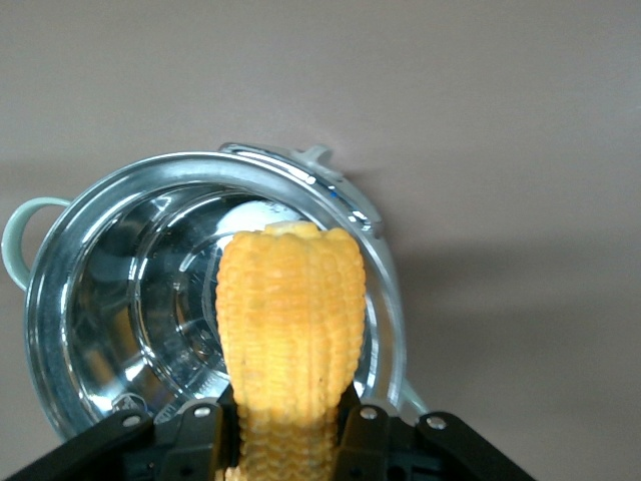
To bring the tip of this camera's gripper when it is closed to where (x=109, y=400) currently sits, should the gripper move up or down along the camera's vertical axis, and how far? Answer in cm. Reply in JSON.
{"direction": "down", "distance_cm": 5.1}

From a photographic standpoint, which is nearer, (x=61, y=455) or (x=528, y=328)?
(x=61, y=455)

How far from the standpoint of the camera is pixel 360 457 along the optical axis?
8.9 cm

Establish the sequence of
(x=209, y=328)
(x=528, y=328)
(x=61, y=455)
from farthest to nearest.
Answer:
(x=528, y=328) → (x=209, y=328) → (x=61, y=455)

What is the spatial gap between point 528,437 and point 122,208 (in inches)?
15.38

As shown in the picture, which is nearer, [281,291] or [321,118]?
[281,291]

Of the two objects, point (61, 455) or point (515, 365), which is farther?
point (515, 365)

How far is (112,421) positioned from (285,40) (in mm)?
321

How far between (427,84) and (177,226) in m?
0.23

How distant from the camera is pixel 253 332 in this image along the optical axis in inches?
4.52

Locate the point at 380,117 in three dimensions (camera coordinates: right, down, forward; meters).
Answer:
(0.049, -0.107, 0.334)

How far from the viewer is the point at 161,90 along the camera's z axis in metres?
0.35

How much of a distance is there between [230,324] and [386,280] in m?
0.12

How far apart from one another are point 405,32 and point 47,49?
0.33 m

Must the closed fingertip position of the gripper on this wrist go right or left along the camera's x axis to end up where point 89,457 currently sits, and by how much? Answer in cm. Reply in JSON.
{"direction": "left", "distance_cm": 4.6}

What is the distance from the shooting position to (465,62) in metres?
0.32

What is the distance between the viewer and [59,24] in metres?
0.35

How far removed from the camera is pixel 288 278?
0.375ft

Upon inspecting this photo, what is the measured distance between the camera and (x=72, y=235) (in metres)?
0.24

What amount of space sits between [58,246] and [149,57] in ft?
0.67

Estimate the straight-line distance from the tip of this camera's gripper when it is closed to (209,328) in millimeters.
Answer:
178

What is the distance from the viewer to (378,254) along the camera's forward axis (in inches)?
8.46

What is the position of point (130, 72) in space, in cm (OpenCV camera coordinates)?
(-17.7, -15.6, 35.3)

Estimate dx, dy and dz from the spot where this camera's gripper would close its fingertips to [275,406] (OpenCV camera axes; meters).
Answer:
(-0.003, -0.011, -0.048)

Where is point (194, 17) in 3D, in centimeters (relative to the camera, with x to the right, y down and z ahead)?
(-11.4, -19.9, 34.1)

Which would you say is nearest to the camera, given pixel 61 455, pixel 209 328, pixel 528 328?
pixel 61 455

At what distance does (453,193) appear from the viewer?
33.6cm
